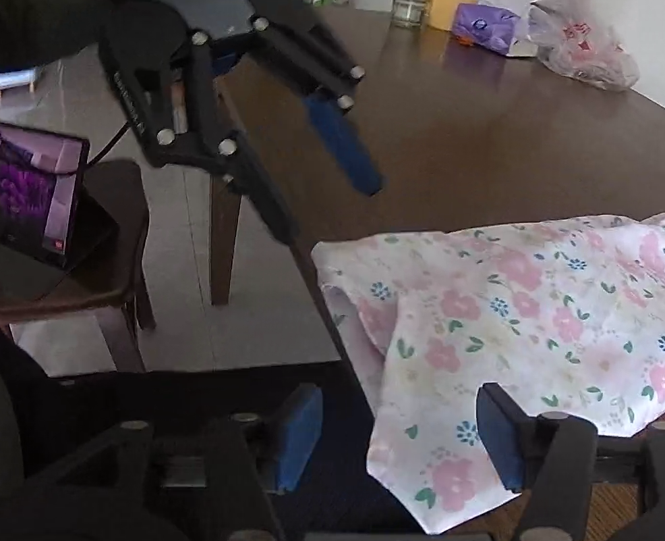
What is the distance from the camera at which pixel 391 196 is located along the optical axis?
343 mm

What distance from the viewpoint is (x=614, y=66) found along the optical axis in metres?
0.747

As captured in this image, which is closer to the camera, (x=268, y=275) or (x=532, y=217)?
(x=532, y=217)

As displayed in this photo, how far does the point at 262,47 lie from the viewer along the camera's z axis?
0.245m

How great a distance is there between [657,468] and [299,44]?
0.254m

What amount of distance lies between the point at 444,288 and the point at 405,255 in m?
0.033

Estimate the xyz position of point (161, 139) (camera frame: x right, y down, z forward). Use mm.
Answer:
(-72, -53, 196)

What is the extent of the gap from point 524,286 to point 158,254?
4.296ft

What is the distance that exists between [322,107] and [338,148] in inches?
0.90

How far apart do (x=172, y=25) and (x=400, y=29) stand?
74.3 centimetres

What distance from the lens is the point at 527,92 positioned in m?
0.626

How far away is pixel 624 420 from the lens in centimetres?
18.3

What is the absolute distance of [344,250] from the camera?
0.246 metres

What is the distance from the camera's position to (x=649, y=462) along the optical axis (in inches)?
2.63

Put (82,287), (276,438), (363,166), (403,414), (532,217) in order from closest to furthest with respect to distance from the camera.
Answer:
(276,438)
(403,414)
(363,166)
(532,217)
(82,287)

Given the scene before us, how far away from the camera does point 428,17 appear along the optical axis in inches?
35.56

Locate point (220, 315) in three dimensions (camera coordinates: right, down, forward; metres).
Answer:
(-0.280, 0.111, 1.236)

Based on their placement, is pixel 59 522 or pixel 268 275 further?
pixel 268 275

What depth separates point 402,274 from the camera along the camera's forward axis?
237mm

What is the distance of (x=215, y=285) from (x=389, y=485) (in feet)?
3.599

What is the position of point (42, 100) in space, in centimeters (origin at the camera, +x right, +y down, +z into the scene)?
(-155.3, -87.1, 223.1)

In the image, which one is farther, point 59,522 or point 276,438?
point 276,438

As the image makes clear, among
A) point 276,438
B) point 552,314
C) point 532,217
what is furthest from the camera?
point 532,217
